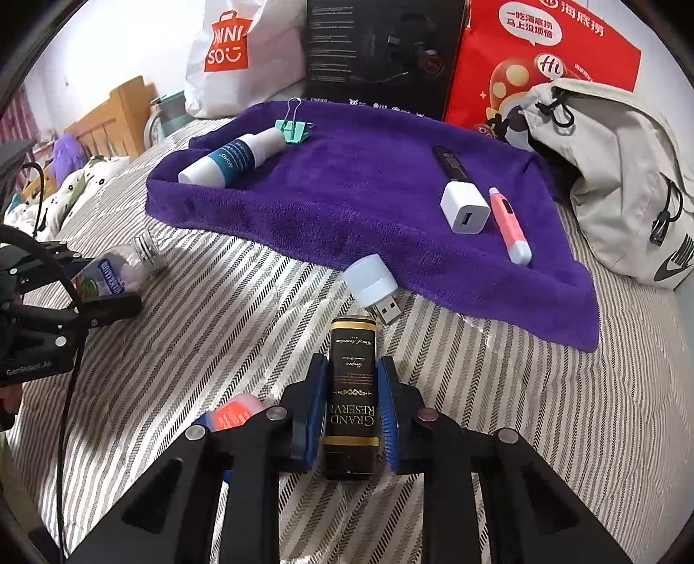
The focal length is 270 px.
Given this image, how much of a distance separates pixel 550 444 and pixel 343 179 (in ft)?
0.79

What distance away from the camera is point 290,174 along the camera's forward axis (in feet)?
0.70

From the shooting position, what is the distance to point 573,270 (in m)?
0.12

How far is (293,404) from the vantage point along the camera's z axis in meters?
0.08

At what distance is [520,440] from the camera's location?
0.06 m

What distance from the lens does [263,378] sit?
12.1cm

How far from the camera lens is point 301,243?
0.15m

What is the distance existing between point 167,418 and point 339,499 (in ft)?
0.31

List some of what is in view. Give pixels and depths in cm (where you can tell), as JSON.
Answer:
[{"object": "grey backpack", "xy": [624, 173]}, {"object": "white USB light", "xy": [371, 282], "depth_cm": 13.1}, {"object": "red bag", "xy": [546, 65]}, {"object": "black marker", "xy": [449, 162], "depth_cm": 22.0}, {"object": "teal binder clip", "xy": [295, 126], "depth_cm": 24.2}, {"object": "striped bedspread", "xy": [225, 329], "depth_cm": 13.4}]

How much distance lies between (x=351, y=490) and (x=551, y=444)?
0.361ft

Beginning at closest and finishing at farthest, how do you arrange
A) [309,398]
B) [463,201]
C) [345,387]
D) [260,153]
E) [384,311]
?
[309,398] < [345,387] < [384,311] < [463,201] < [260,153]

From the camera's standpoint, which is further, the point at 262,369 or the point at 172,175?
the point at 172,175

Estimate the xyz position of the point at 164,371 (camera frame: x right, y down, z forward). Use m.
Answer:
(-0.105, 0.042, 0.117)

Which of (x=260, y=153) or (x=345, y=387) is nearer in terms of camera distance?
(x=345, y=387)

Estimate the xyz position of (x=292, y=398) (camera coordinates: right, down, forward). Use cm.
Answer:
(-2.1, 3.6, 8.8)

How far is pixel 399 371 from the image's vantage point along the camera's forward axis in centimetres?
12.6

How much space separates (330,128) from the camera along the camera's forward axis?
269 millimetres

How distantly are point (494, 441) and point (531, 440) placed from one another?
0.233 feet
